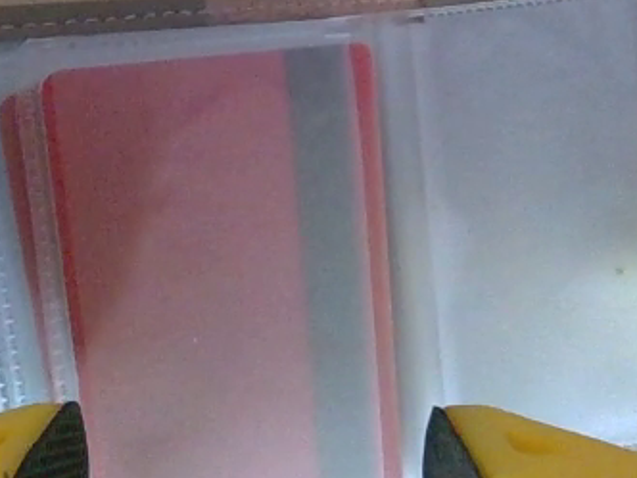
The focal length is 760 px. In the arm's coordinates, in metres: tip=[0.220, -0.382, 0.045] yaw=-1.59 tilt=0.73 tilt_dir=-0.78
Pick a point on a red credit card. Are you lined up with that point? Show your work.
Red credit card: at (192, 313)
Going straight down, the gripper lands at: (200, 365)
Error right in the picture ~ -0.002 m
Error up in the picture ~ 0.008 m
Picture right, in the arm's axes = (cos(yaw), sin(yaw)) = (cos(-1.59), sin(-1.59)) = (-0.019, -1.000)
Picture up, in the arm's axes = (-sin(yaw), cos(yaw)) = (1.000, -0.019)
Move = error right * picture right + error up * picture up = -0.002 * (-0.019, -1.000) + 0.008 * (1.000, -0.019) = (0.008, 0.002) m
Goal = tip + move = (0.220, -0.382) + (0.008, 0.002) = (0.228, -0.380) m
Distance to move = sqrt(0.008**2 + 0.002**2) = 0.008 m
Lined up (within 0.02 m)? 0.008 < 0.02, so yes
